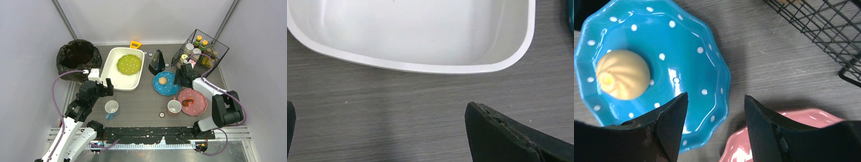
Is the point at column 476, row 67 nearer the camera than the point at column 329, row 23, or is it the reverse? the point at column 476, row 67
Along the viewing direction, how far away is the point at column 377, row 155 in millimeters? Approximately 340 mm.
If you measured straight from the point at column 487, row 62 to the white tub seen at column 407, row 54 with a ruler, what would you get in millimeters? Best guess: 99 mm.
